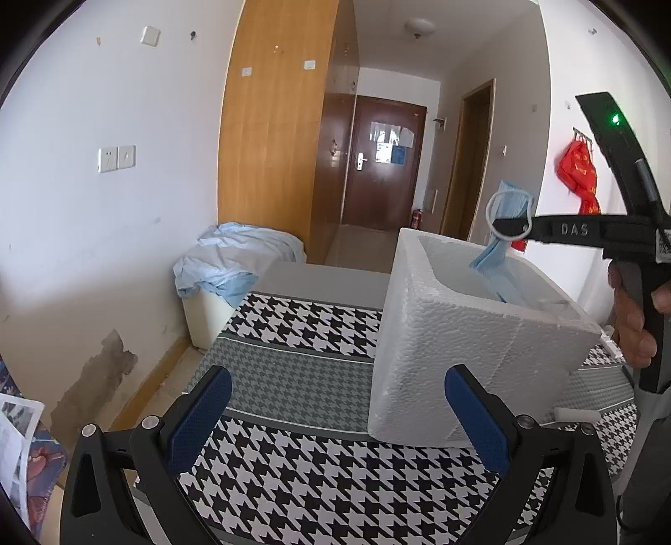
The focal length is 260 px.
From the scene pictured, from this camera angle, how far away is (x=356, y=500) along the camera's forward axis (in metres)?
0.163

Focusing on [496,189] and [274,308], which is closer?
[274,308]

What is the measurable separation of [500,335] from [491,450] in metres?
0.097

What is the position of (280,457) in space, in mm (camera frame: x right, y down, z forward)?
(-51, 149, 194)

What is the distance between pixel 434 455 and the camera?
204 mm

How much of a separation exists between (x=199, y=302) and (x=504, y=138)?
2239mm

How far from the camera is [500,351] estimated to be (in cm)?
14.4

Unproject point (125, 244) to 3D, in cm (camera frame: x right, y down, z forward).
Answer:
(-80.6, -18.1, 72.5)

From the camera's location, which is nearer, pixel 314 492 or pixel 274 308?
pixel 314 492

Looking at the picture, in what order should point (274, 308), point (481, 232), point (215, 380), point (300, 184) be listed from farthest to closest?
point (481, 232)
point (300, 184)
point (274, 308)
point (215, 380)

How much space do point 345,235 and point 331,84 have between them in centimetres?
231.0

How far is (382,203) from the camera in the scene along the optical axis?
3.692 metres

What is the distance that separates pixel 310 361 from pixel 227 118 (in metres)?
1.466

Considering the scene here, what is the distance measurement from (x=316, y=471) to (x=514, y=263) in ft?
1.020

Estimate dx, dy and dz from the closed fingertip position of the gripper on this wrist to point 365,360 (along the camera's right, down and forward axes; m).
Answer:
(0.036, 0.053, 0.192)

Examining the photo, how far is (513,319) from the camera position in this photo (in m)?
0.133

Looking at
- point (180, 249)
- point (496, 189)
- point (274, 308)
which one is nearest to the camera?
point (274, 308)

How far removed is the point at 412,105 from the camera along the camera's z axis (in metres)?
2.910

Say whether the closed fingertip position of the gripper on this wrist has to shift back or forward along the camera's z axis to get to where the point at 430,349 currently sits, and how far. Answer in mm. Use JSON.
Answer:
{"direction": "forward", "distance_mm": 22}

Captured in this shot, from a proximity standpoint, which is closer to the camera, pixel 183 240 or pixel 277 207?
pixel 183 240

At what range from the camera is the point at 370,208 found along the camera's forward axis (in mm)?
3740

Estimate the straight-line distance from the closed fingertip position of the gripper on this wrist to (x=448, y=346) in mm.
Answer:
72

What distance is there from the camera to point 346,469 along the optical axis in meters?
0.190

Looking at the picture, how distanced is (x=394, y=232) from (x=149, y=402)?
3734mm

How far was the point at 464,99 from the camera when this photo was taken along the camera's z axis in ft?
6.336

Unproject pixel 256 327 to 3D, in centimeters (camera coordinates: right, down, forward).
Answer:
(-11.6, 5.0, 35.6)

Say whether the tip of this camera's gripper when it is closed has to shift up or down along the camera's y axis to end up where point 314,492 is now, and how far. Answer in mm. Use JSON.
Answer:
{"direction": "down", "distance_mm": 132}
